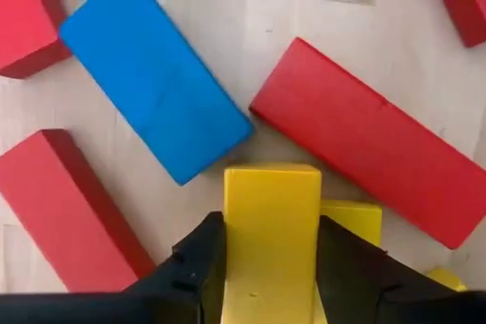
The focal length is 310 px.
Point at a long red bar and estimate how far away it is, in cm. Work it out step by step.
Location: (373, 139)
Opposite edges: (271, 72), (480, 220)
Size in pixels = √((480 − 271)² + (220 − 72)²) = 256 px
Actual size ≈ 8.9 cm
Distance from the camera = focal length × actual size ÷ size in pixels = 310 × 8.9 ÷ 256 = 10.8 cm
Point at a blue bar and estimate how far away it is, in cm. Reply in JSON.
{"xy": [156, 87], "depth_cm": 9.9}
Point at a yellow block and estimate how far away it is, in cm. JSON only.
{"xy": [270, 239], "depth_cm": 9.1}
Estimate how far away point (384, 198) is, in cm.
11.0
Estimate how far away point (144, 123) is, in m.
0.101
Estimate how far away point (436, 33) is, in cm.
11.4
